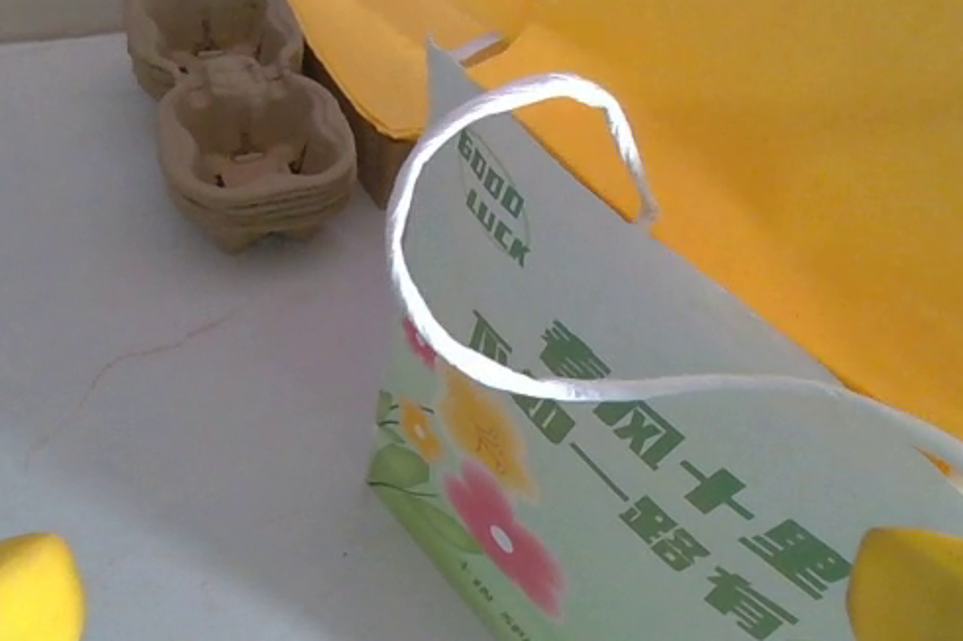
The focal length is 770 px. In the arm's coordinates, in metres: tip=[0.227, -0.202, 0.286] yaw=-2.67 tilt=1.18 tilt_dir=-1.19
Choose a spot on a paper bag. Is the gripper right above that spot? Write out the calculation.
Paper bag: at (607, 463)
Spot straight below the gripper: below the picture
Error right in the picture ~ 0.056 m
Error up in the picture ~ 0.064 m
Picture right, in the arm's axes = (cos(yaw), sin(yaw)) = (cos(-2.67), sin(-2.67)) = (-0.891, -0.454)
Picture up, in the arm's axes = (-sin(yaw), cos(yaw)) = (0.454, -0.891)
Move = error right * picture right + error up * picture up = 0.056 * (-0.891, -0.454) + 0.064 * (0.454, -0.891) = (-0.021, -0.082) m
Goal = tip + move = (0.227, -0.202) + (-0.021, -0.082) = (0.206, -0.284) m
Length of the move = sqrt((-0.021)**2 + (-0.082)**2) = 0.085 m
Lined up (within 0.02 m)? 0.085 >= 0.02, so no
